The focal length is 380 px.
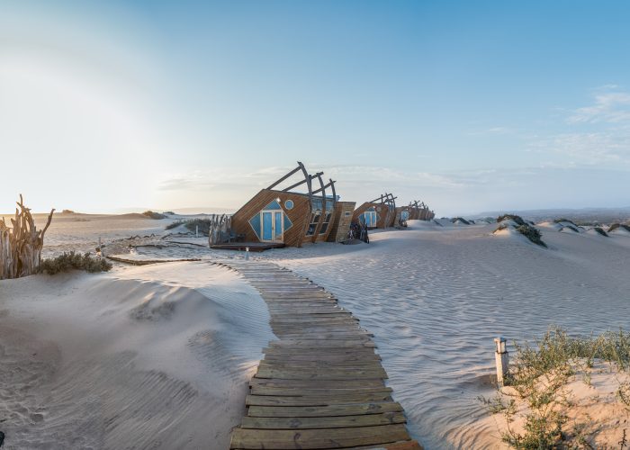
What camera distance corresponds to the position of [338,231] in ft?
78.0

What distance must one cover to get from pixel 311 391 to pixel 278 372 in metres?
0.59

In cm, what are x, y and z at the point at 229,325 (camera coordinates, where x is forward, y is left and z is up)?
(626, 139, -164)

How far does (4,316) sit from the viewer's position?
24.4ft

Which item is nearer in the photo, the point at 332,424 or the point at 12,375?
the point at 332,424

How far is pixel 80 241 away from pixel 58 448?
2528cm

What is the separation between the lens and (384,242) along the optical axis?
22438 millimetres

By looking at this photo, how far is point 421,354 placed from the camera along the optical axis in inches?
229

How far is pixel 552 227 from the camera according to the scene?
35.4m

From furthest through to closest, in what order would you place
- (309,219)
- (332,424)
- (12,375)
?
(309,219), (12,375), (332,424)

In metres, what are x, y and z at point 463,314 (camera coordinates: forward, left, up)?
(8.36, -3.23, -1.95)

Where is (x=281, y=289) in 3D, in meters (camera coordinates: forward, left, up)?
(9.25, 0.81, -1.55)

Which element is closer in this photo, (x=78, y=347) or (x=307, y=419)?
(x=307, y=419)

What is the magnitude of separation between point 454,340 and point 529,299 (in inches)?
200

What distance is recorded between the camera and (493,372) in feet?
16.6

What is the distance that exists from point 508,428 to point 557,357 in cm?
137

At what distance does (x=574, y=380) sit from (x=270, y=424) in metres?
2.92

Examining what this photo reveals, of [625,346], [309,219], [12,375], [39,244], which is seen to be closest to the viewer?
[625,346]

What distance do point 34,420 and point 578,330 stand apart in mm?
9299

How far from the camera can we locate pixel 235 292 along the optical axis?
8086mm

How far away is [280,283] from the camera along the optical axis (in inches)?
386

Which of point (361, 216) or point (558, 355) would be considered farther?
point (361, 216)

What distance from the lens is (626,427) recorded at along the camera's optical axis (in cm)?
273
